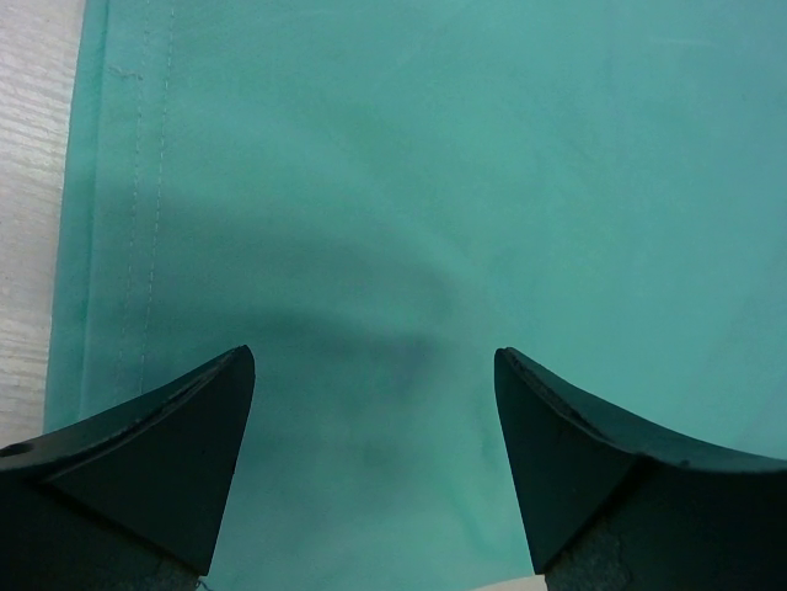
The gap between the jaw tips and the cloth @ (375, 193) is about 58 mm.
